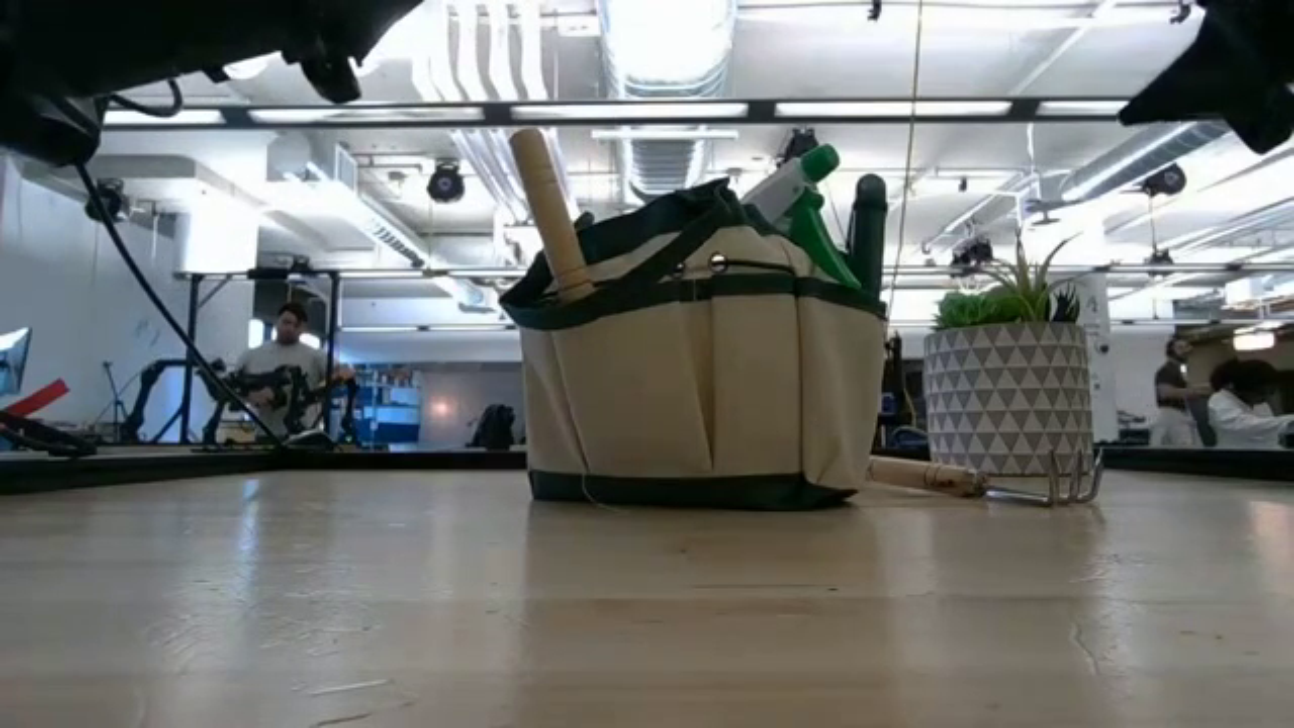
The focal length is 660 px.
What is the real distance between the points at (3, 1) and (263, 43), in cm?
12.4
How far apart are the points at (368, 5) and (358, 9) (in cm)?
0.6
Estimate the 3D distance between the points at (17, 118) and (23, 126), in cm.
0.6
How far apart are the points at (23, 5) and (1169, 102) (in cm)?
67.8
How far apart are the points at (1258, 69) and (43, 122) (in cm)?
72.4
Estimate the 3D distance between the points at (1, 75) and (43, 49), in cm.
3.4
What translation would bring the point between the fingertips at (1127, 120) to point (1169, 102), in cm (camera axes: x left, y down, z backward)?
-1.2, -0.4, 2.4
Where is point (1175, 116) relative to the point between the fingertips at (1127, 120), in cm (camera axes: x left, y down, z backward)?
-2.3, 0.3, 1.5
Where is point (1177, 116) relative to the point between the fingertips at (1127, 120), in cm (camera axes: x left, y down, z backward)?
-2.5, 0.3, 1.5
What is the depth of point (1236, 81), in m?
0.433
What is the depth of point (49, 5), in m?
0.320
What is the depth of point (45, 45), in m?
0.323
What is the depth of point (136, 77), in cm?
35.2
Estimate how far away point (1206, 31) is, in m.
0.446
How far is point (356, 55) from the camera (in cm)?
40.9
